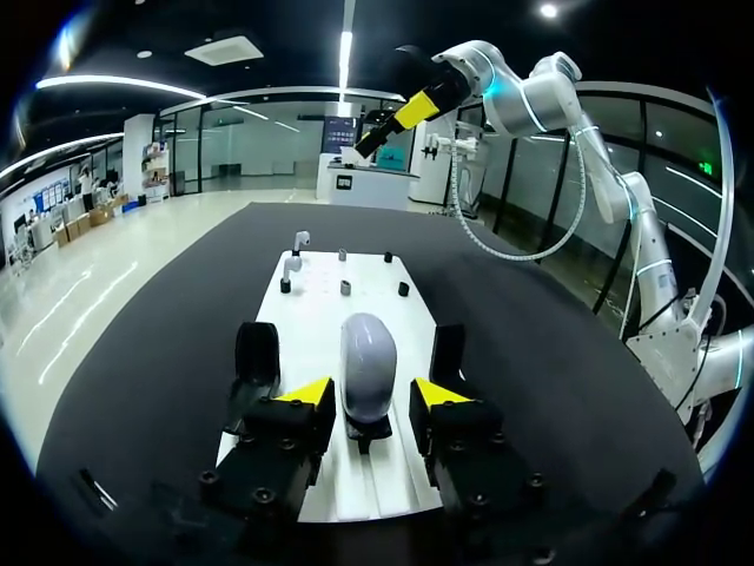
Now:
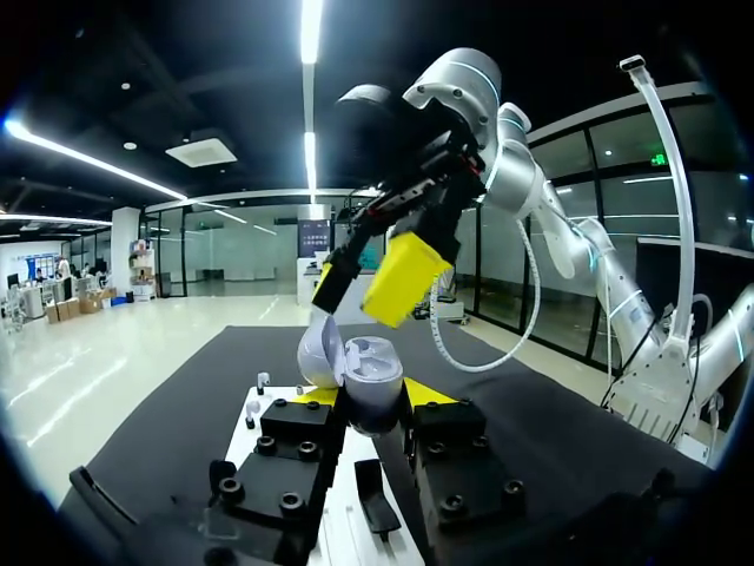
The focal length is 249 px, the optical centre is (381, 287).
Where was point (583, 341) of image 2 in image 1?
[592, 296]
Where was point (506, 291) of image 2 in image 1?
[528, 225]
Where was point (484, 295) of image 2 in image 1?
[506, 221]
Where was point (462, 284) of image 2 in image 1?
[485, 206]
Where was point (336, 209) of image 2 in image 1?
[366, 109]
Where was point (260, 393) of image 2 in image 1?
[296, 255]
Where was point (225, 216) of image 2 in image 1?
[246, 112]
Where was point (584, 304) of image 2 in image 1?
[599, 265]
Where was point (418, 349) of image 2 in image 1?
[459, 241]
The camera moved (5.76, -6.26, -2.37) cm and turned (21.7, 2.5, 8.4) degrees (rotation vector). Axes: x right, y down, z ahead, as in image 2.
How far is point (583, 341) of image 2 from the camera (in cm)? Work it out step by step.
Match in image 1: (592, 296)
Lens distortion: too large to triangulate
Estimated depth ≈ 174.3 cm
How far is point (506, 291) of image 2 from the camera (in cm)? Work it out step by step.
Match in image 1: (528, 225)
Lens distortion: too large to triangulate
Estimated depth ≈ 294.0 cm
